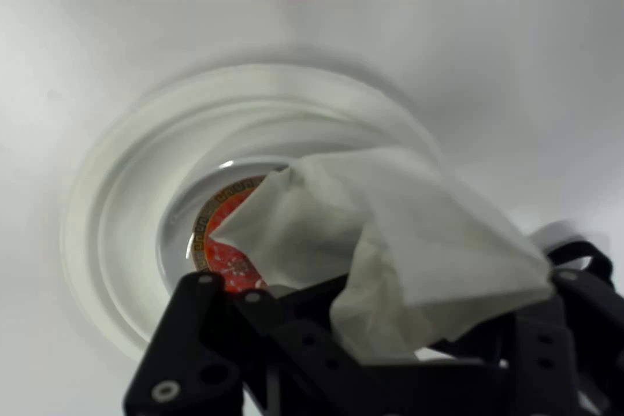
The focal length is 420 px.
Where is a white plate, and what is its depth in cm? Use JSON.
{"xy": [251, 116], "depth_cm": 14.8}
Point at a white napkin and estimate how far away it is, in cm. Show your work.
Pixel: (364, 212)
Opposite edges: (287, 168), (475, 324)
Apparent size = √((475 − 287)² + (324 − 168)²) = 244 px
Physical size ≈ 7.6 cm
Distance = focal length × physical size ÷ apparent size = 420 × 7.6 ÷ 244 = 13.1 cm
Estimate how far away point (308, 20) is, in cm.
13.5
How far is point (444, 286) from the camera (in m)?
0.115
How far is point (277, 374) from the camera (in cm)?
9.4
